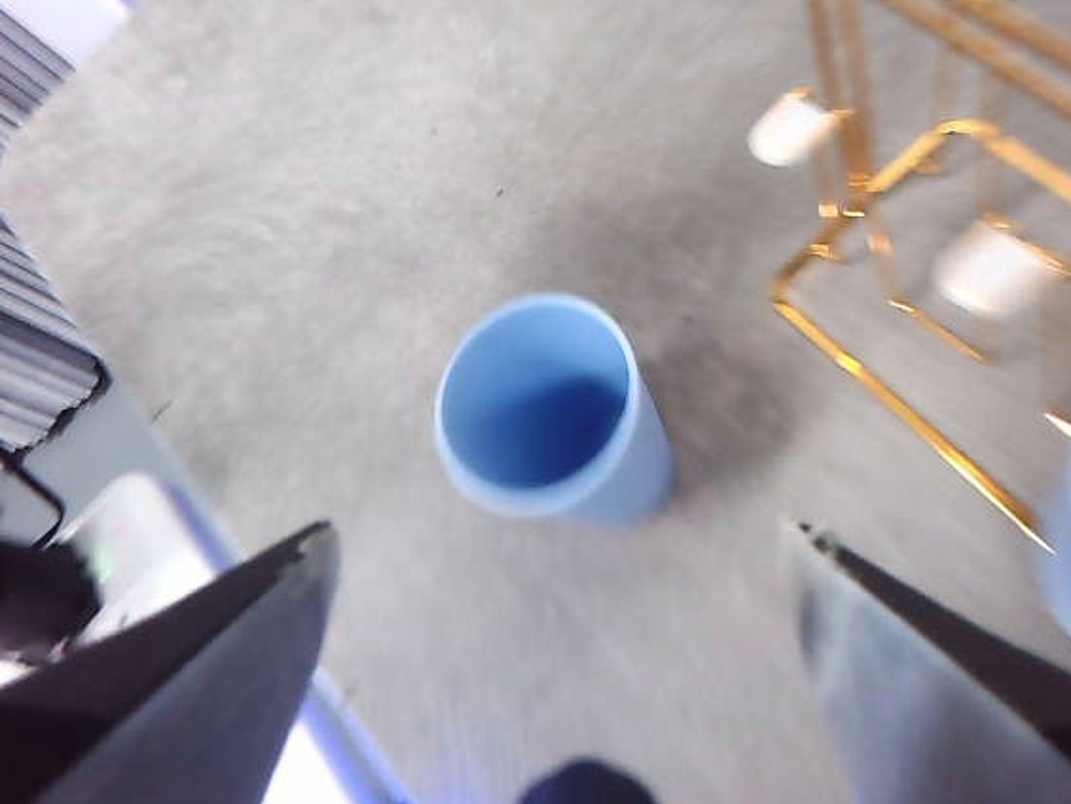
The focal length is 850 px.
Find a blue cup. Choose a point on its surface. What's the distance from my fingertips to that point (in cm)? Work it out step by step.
Where the fingertips would meet: pixel (575, 543), depth ~ 13.4 cm
Blue cup: pixel (546, 418), depth ~ 39.5 cm
Forward = object depth - fingertip depth = 39.5 - 13.4 = 26.1 cm
Right of the fingertips ~ -1.3 cm
Down from the fingertips ~ -0.7 cm
Distance = sqrt(forward**2 + right**2 + down**2) = sqrt(26.1**2 + (-1.3)**2 + (-0.7)**2) = 26.1 cm
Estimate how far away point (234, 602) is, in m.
0.099
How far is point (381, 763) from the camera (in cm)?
40.2
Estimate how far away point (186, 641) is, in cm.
9.0
